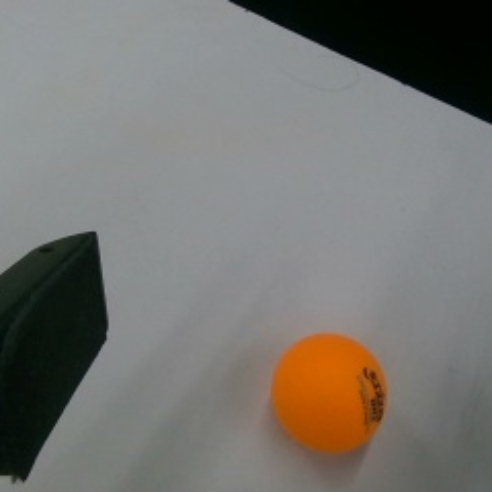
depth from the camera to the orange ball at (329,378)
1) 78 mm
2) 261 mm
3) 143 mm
3) 143 mm
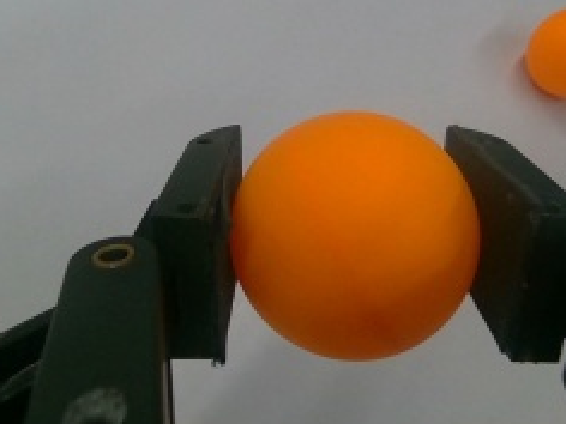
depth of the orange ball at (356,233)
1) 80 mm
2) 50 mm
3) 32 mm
1) 80 mm
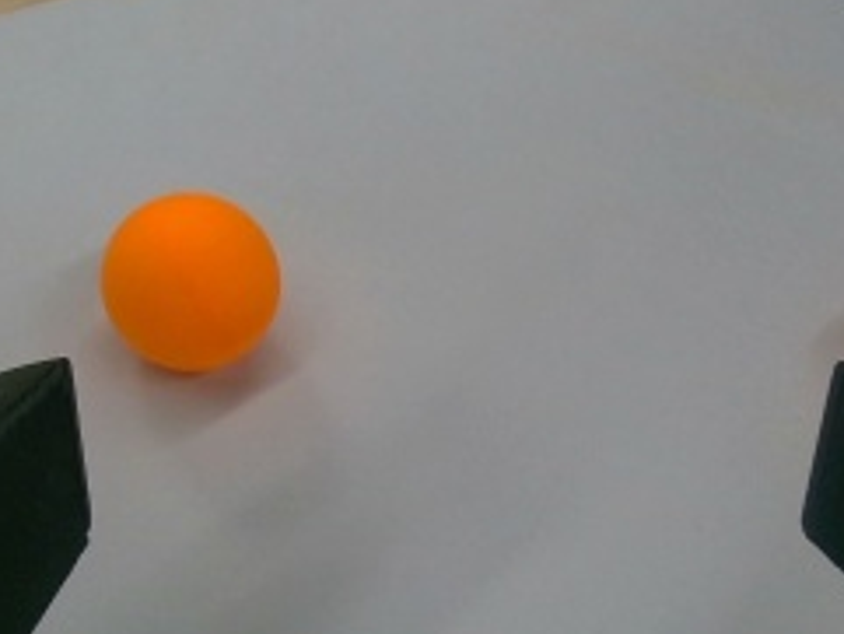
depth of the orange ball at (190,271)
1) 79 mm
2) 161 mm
2) 161 mm
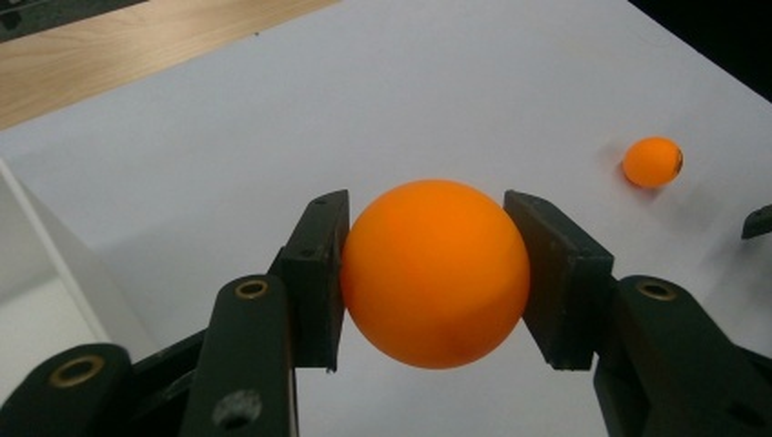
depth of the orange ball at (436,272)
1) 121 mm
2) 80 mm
2) 80 mm
